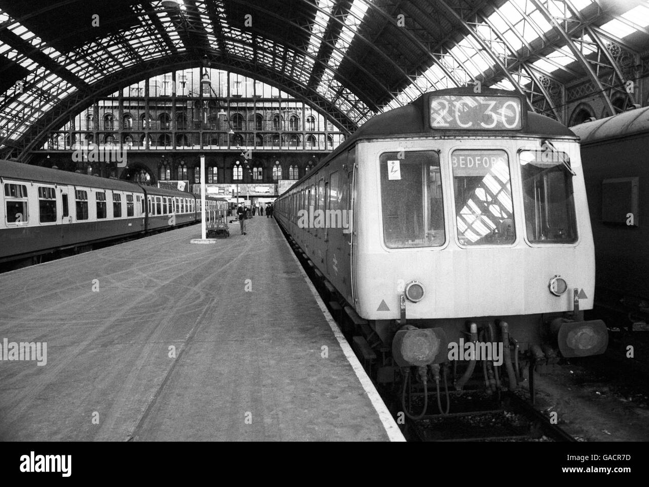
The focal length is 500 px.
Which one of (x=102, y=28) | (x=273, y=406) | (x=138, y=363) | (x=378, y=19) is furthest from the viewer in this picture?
(x=102, y=28)

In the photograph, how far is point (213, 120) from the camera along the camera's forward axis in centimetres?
6358

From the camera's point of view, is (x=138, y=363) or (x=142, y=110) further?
(x=142, y=110)

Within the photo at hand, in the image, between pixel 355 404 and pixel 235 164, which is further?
pixel 235 164

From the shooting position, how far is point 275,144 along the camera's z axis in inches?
2523

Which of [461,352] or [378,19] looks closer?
[461,352]

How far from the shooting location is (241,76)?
63.0 m

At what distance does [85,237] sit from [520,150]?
16.8 metres

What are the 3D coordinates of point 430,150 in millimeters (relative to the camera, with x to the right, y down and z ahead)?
(1038, -912, 4924)

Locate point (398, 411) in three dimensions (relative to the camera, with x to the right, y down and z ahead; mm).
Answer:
(807, 1834, 5518)

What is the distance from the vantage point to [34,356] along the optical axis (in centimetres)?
582

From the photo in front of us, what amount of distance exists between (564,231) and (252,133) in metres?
61.4

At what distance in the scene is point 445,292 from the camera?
191 inches

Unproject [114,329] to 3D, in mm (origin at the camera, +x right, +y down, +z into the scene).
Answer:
(-2953, 1205, 7094)

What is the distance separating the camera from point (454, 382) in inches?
193

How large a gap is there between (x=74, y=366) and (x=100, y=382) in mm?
726

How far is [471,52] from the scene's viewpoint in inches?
1042

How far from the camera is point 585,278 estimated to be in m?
5.06

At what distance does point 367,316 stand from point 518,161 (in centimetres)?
213

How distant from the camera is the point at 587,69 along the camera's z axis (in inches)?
725

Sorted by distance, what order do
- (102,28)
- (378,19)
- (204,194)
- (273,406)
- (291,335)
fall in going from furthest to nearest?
1. (102,28)
2. (378,19)
3. (204,194)
4. (291,335)
5. (273,406)

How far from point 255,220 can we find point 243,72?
19.9 metres

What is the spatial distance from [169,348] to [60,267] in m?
8.82
